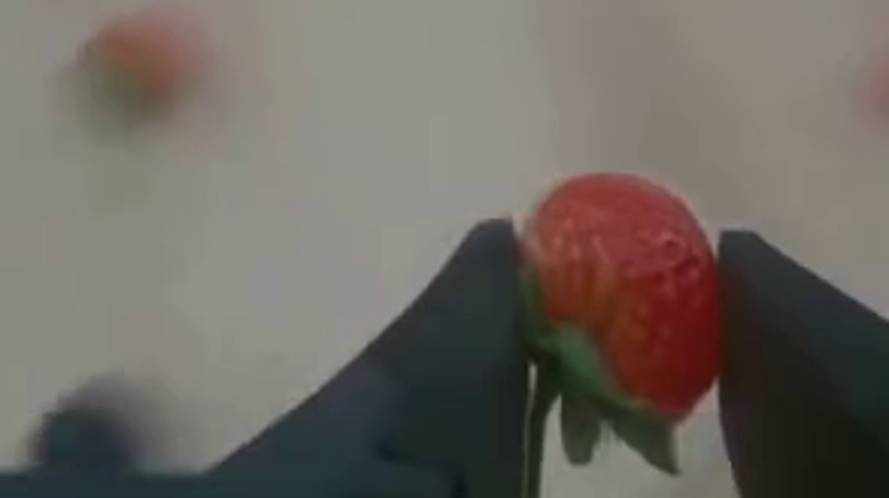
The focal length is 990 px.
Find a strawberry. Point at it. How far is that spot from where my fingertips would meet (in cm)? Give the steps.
Where the fingertips would meet: pixel (607, 298), depth ≈ 10.9 cm
Strawberry: pixel (623, 280), depth ≈ 9.5 cm
Forward = object depth - fingertip depth = 9.5 - 10.9 = -1.4 cm
Right of the fingertips ≈ 0.0 cm
Down from the fingertips ≈ -0.4 cm
Distance = sqrt(forward^2 + right^2 + down^2) = sqrt((-1.4)^2 + 0.0^2 + (-0.4)^2) = 1.5 cm
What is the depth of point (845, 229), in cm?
27.0
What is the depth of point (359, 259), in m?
0.250
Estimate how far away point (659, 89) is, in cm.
28.6
